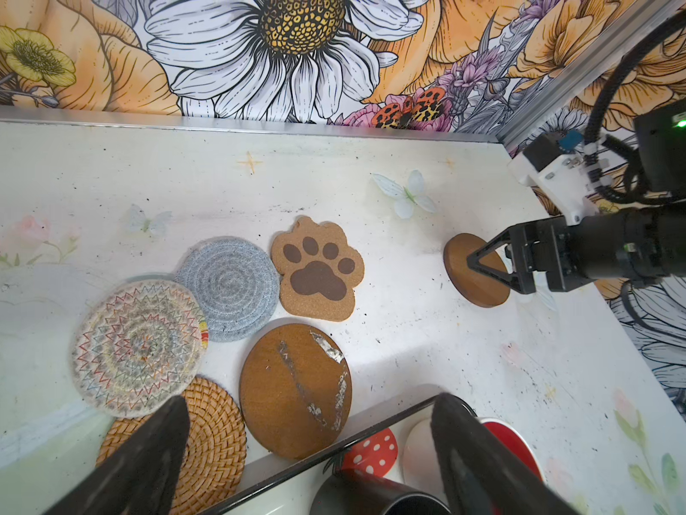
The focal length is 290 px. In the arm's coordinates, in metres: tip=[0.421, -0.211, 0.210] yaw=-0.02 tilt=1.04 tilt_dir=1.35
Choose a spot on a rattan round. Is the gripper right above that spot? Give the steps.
Rattan round: pixel (218, 428)
Where the gripper would land: (240, 428)
Offset right in the picture ≈ -0.018 m
Offset up in the picture ≈ 0.001 m
Picture right, in the arm's axes = (cos(yaw), sin(yaw)) = (cos(-0.02), sin(-0.02)) = (1.000, -0.020)
Picture up, in the arm's axes = (-sin(yaw), cos(yaw)) = (0.020, 1.000)
Move = offset right · picture right + offset up · picture up = -0.018 · (1.000, -0.020) + 0.001 · (0.020, 1.000) = (-0.018, 0.001) m
Target = tip + move = (0.421, -0.211) + (-0.018, 0.001) = (0.403, -0.210) m
Distance to move = √((-0.018)² + 0.001²) = 0.018 m
Lined up (within 0.02 m)? 0.018 < 0.02, so yes
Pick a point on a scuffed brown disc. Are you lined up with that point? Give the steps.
Scuffed brown disc: pixel (294, 391)
Where the gripper would land: (240, 428)
Offset right in the picture ≈ 0.047 m
Offset up in the picture ≈ 0.028 m
Picture right, in the arm's axes = (cos(yaw), sin(yaw)) = (cos(-0.02), sin(-0.02)) = (1.000, -0.020)
Picture up, in the arm's axes = (-sin(yaw), cos(yaw)) = (0.020, 1.000)
Move = offset right · picture right + offset up · picture up = 0.047 · (1.000, -0.020) + 0.028 · (0.020, 1.000) = (0.048, 0.027) m
Target = tip + move = (0.421, -0.211) + (0.048, 0.027) = (0.469, -0.184) m
Distance to move = √(0.048² + 0.027²) = 0.055 m
Lined up (within 0.02 m)? 0.055 ≥ 0.02, so no
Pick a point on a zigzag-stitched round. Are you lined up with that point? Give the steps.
Zigzag-stitched round: pixel (139, 343)
Where the gripper would land: (240, 428)
Offset right in the picture ≈ -0.093 m
Offset up in the picture ≈ 0.060 m
Picture right, in the arm's axes = (cos(yaw), sin(yaw)) = (cos(-0.02), sin(-0.02)) = (1.000, -0.020)
Picture up, in the arm's axes = (-sin(yaw), cos(yaw)) = (0.020, 1.000)
Move = offset right · picture right + offset up · picture up = -0.093 · (1.000, -0.020) + 0.060 · (0.020, 1.000) = (-0.092, 0.062) m
Target = tip + move = (0.421, -0.211) + (-0.092, 0.062) = (0.329, -0.149) m
Distance to move = √((-0.092)² + 0.062²) = 0.111 m
Lined up (within 0.02 m)? 0.111 ≥ 0.02, so no
